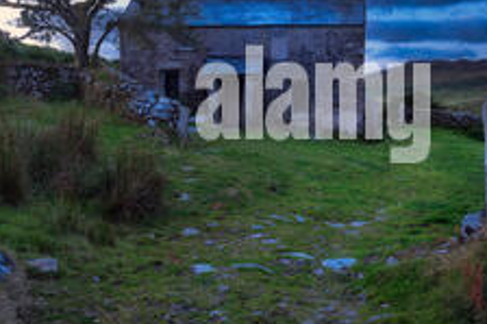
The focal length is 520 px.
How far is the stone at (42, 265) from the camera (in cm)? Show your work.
Edge pixels: (25, 266), (59, 266)
Actual size ≈ 36.5 cm
Size in pixels = 59 − 25 = 34 px
Distance = focal length × actual size / size in pixels = 520 × 36.5 / 34 = 558.2 cm
